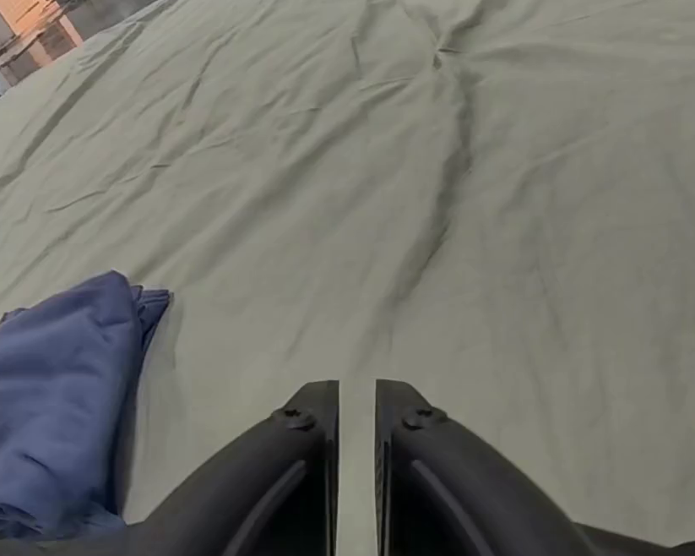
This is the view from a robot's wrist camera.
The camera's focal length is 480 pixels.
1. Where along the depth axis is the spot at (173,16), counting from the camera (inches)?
approximately 29.8 in
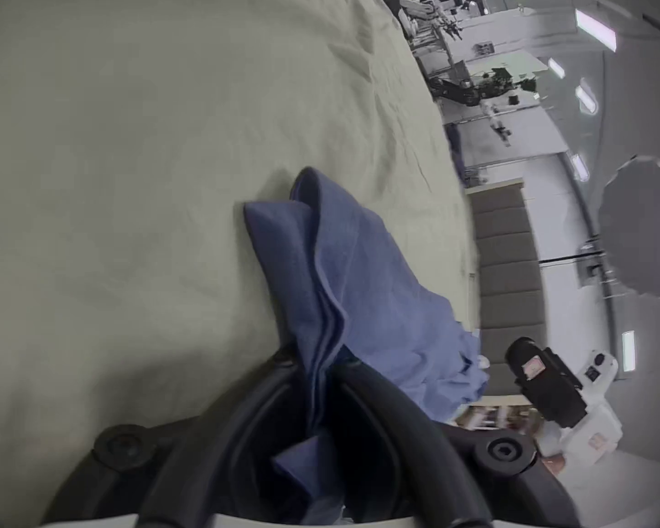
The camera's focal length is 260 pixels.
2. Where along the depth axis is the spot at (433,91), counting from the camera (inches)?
approximately 84.3 in
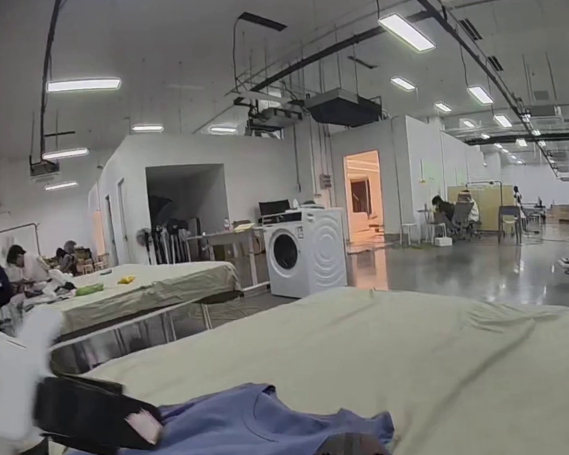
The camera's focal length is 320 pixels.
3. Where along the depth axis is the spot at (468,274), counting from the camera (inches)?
approximately 135.2 in
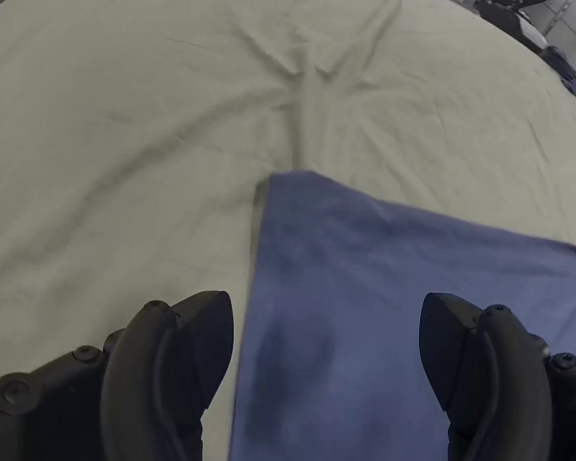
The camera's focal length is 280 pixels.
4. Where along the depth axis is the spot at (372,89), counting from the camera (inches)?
approximately 9.8 in
